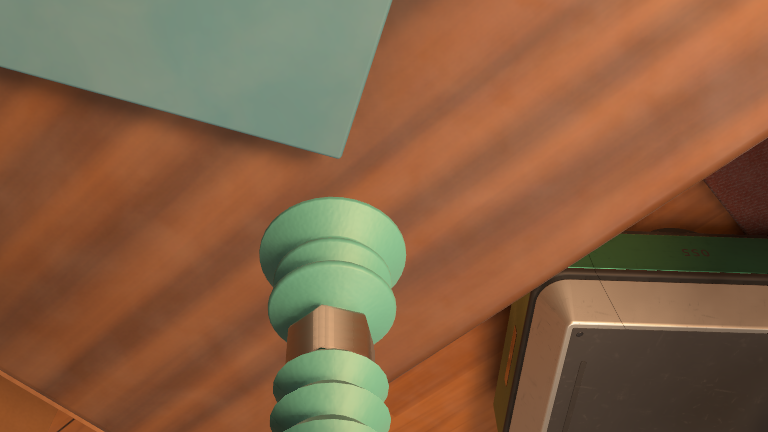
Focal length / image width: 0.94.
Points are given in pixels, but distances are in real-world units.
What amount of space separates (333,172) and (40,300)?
201 mm

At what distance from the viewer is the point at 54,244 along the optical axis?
417 mm

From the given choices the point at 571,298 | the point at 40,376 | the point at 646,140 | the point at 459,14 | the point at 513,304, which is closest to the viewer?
the point at 459,14

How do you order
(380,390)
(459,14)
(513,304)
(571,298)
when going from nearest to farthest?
(380,390), (459,14), (571,298), (513,304)

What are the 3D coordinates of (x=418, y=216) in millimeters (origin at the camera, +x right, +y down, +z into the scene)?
(19, 0, 408)

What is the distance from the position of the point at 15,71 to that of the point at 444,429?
56.25 inches

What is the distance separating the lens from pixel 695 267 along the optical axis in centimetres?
120.0

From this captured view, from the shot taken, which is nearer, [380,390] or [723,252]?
[380,390]

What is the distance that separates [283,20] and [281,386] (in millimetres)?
242

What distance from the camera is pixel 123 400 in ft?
1.603

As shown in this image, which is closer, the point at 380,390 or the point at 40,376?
the point at 380,390

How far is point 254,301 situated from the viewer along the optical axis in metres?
0.442

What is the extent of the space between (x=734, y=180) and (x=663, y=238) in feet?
0.517

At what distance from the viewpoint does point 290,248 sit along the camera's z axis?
11.8 cm

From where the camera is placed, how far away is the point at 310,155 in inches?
15.21

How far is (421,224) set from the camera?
411 millimetres

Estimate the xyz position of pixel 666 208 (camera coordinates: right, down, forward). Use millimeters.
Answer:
(510, -14, 1314)

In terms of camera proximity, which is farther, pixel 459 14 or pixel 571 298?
pixel 571 298

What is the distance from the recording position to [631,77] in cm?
36.3

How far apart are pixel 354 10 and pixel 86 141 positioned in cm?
16.7

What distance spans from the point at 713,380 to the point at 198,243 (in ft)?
3.448

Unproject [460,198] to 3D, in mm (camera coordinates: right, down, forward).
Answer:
(42, -10, 402)

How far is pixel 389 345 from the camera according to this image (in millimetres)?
462
